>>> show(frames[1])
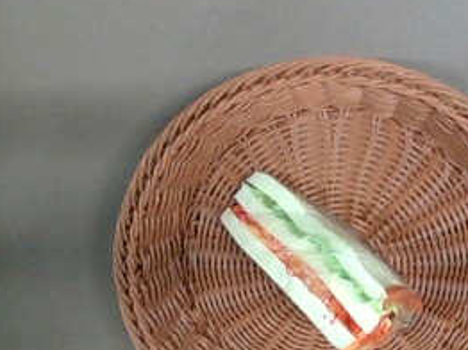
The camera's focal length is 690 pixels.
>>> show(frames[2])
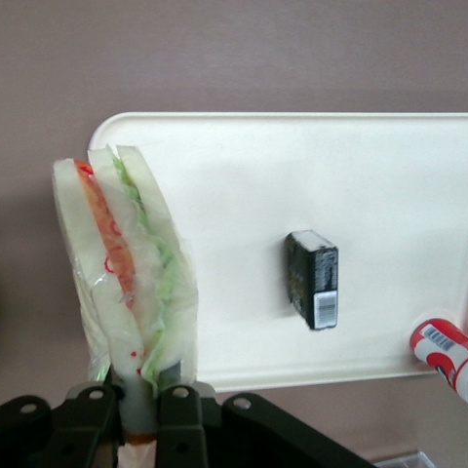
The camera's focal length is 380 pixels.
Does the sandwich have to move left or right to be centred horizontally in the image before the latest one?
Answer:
Left.
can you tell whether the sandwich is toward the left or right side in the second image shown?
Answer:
Left.
